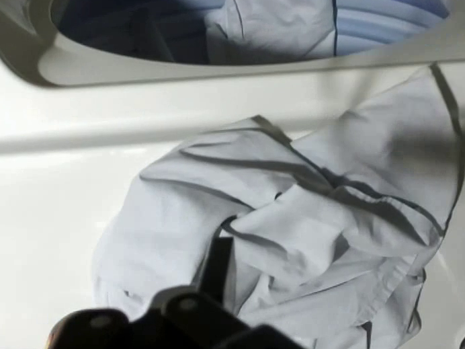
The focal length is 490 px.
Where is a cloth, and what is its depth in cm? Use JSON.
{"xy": [338, 197], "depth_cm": 37.5}
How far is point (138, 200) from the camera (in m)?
0.362
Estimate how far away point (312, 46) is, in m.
0.950
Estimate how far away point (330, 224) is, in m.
0.368
